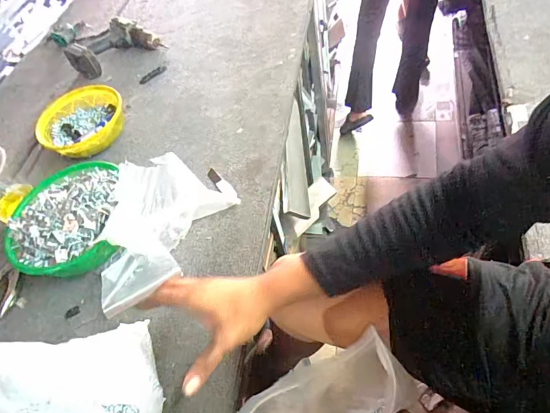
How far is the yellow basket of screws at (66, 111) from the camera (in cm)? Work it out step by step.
Edge pixels: (36, 121), (124, 121)
Physical size ~ 19.6 cm
Size in the image = 124 - 36 = 88 px
Focal length ~ 370 px
Depth = focal length * physical size / size in the image = 370 * 19.6 / 88 = 82.4 cm
